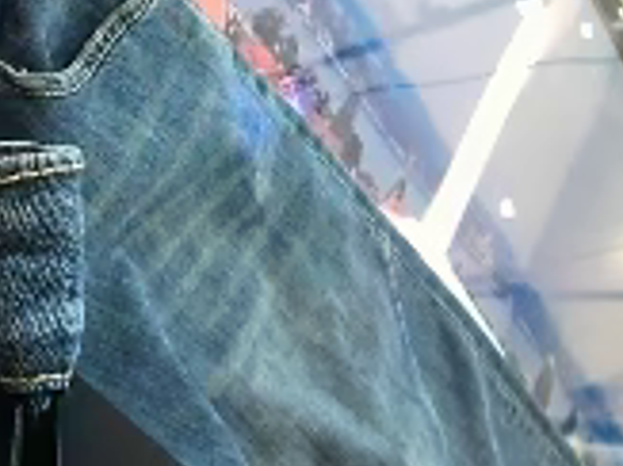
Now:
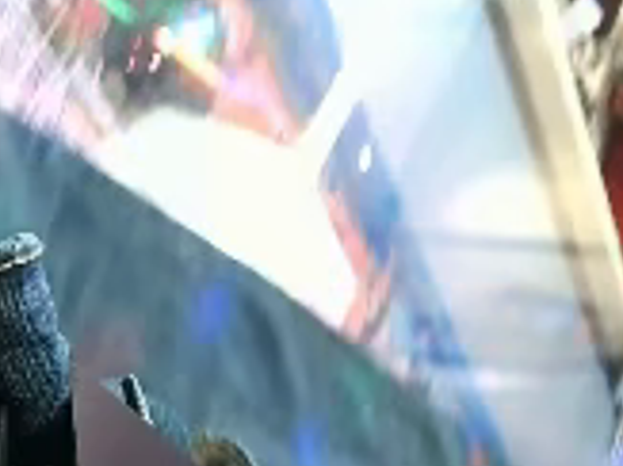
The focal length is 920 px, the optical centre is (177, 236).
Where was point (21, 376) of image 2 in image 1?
moved
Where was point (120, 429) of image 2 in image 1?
on the gripper
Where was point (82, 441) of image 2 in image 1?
on the gripper
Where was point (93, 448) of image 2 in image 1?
on the gripper
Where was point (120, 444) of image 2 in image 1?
on the gripper
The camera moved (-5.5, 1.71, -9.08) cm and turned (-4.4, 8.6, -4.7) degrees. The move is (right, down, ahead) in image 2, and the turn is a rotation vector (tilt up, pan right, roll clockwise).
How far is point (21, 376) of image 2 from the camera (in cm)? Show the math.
Match in image 1: it moved, so can't triangulate
Estimated depth ≈ 13.6 cm
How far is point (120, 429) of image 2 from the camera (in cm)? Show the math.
Match in image 1: it moves with the camera, so can't triangulate
Estimated depth ≈ 13.1 cm
